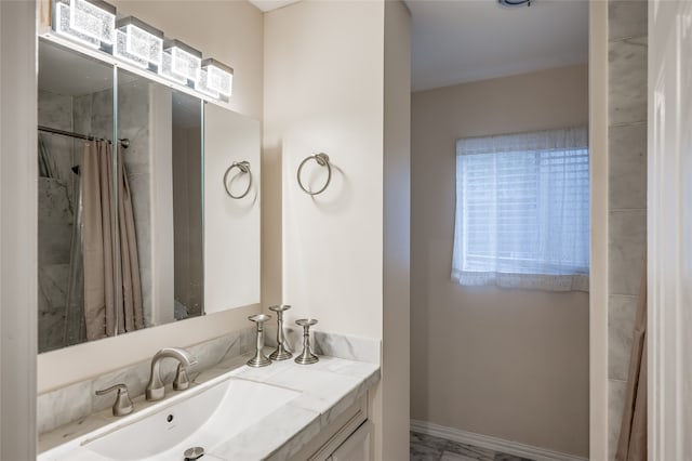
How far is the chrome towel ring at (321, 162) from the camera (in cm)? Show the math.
Edge pixels: (314, 153), (314, 196)
Actual size ≈ 18.9 cm
Size in pixels = 196 - 153 = 43 px
Focal length ≈ 410 px
Depth = focal length × actual size / size in pixels = 410 × 18.9 / 43 = 180.2 cm
